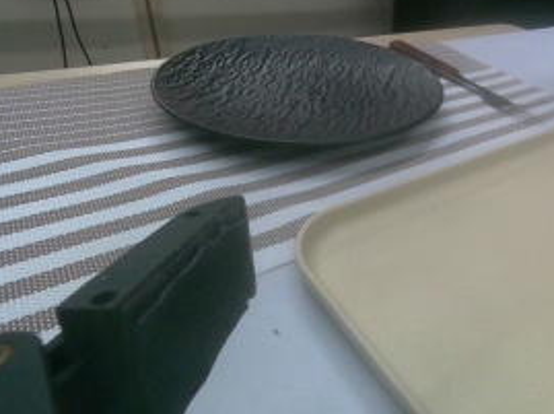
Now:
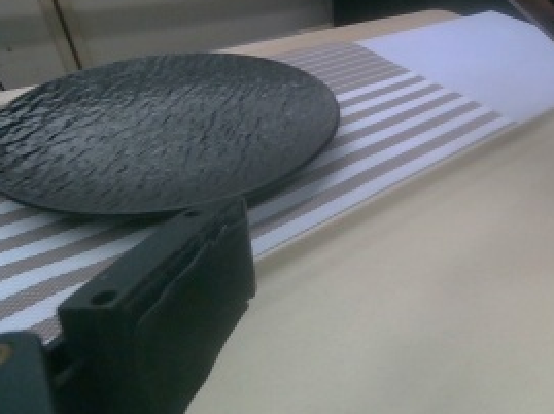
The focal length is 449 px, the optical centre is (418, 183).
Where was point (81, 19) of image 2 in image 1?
[167, 24]
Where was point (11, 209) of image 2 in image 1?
[175, 138]
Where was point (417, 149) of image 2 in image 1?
[508, 126]
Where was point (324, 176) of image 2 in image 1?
[429, 139]
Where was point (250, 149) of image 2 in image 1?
[365, 111]
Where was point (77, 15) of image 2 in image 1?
[164, 20]
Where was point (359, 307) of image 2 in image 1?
[477, 234]
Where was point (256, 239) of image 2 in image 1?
[379, 179]
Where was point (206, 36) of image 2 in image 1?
hidden
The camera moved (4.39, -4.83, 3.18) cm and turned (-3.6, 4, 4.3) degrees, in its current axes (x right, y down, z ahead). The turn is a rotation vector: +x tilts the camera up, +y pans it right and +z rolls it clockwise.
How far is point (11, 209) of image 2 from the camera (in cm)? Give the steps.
In image 1: (175, 138)
Lens distortion: small
With the camera's turn undone = (175, 138) rotated by (3.6, -4, -4.3) degrees = (127, 127)
Disparity in x = 127 - 11 = 116 px
Pixels from centre = 127 - 418 = -291 px
Depth = (focal length * move right - pixels from centre * move ahead) / disparity = (449 * 4.39 - (-291) * 3.18) / 116 = (1971.11 - (-925.38)) / 116 = 2896.49 / 116 = 25.0 cm
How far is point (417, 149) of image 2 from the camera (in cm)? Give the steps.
In image 1: (508, 126)
Lens distortion: small
With the camera's turn undone = (508, 126) rotated by (3.6, -4, -4.3) degrees = (471, 92)
Disparity in y = 92 - 149 = -57 px
Pixels from centre = 92 - 183 = -91 px
Depth = (focal length * move down - pixels from centre * move ahead) / disparity = (449 * (-4.83) - (-91) * 3.18) / (-57) = (-2168.67 - (-289.38)) / (-57) = -1879.29 / (-57) = 33.0 cm
